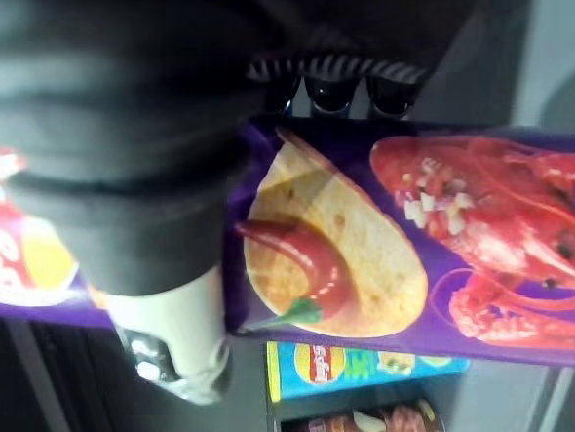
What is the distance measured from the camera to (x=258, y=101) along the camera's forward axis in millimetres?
56

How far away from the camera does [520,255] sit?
0.253ft

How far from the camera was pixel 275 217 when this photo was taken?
8.0 cm

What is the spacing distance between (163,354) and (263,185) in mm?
49

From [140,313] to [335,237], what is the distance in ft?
0.17

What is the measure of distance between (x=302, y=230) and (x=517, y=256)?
2.19 inches

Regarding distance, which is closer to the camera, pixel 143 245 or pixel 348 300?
pixel 143 245

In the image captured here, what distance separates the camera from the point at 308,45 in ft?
0.20

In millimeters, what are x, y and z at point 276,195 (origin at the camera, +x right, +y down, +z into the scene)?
(-3, -6, 81)

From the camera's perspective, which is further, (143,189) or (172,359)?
(172,359)

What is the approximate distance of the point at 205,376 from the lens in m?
0.08

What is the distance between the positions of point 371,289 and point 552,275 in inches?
1.80

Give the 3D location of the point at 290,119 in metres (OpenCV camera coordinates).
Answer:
(0.001, -0.029, 0.089)

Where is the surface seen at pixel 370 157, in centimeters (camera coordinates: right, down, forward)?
(2.3, -1.6, 8.2)

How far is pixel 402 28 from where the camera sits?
0.209 feet

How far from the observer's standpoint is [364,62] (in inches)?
2.87

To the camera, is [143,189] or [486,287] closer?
[143,189]

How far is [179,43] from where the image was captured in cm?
4.2

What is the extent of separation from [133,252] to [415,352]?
80mm

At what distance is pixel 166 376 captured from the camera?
7.2 centimetres

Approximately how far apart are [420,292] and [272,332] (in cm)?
4.3
